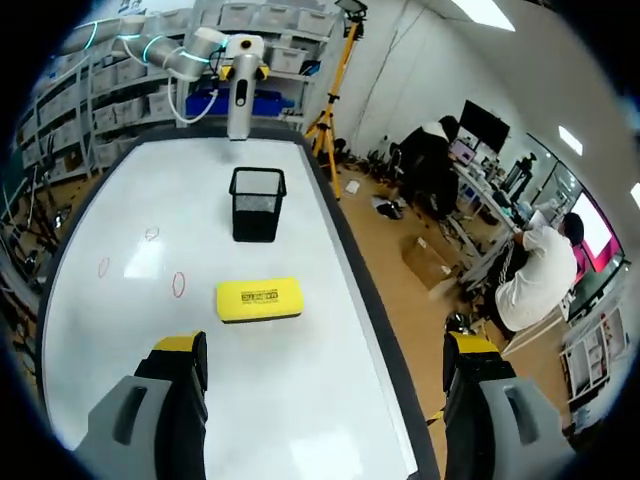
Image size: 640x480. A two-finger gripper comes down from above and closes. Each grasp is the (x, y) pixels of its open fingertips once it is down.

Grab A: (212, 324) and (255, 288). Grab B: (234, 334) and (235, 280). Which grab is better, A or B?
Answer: B

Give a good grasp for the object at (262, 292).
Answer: [[272, 276], [272, 332]]

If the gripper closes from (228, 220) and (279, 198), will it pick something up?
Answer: No

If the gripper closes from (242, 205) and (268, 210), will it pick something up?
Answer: No

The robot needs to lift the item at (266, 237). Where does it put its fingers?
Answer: [[227, 194], [285, 197]]

